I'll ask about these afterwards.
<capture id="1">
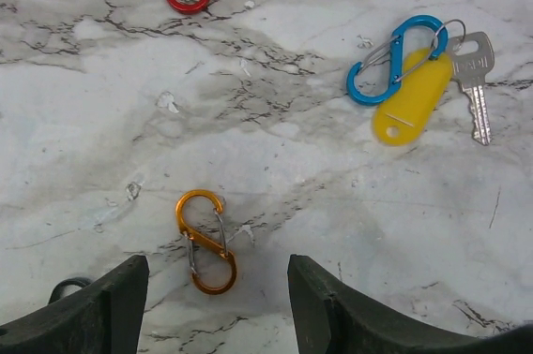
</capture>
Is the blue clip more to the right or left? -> right
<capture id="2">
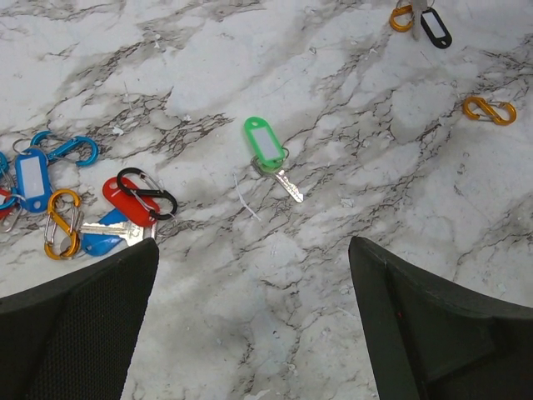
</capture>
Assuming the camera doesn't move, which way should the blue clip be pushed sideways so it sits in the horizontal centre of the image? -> right
